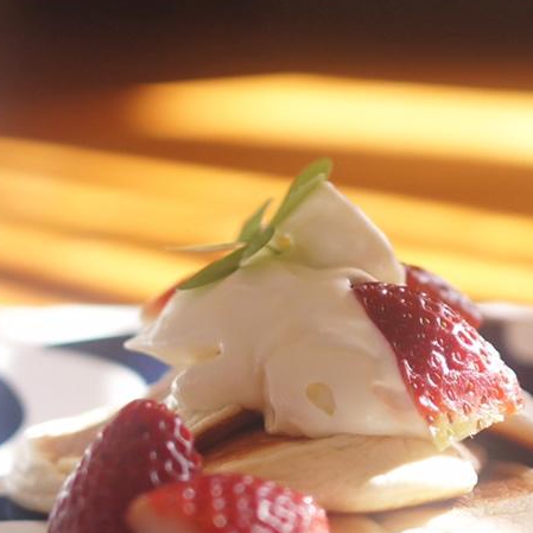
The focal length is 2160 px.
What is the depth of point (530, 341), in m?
0.481
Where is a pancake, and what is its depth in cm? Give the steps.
Location: (267, 459)
Edge pixels: (14, 451), (475, 470)
Apparent size = sqrt((475 - 14)^2 + (470 - 451)^2) = 461 px
Real size: about 8.0 cm
Distance = focal length * real size / apparent size = 2160 * 8.0 / 461 = 37.5 cm
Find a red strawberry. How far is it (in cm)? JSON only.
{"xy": [100, 518], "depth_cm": 34.7}
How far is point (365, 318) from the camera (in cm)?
38.6
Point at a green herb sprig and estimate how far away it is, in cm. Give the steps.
Location: (258, 229)
Edge pixels: (181, 291), (330, 163)
Apparent size = sqrt((330 - 181)^2 + (291 - 163)^2) = 196 px
Real size: about 3.7 cm
Distance = focal length * real size / apparent size = 2160 * 3.7 / 196 = 40.8 cm
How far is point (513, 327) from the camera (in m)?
0.485
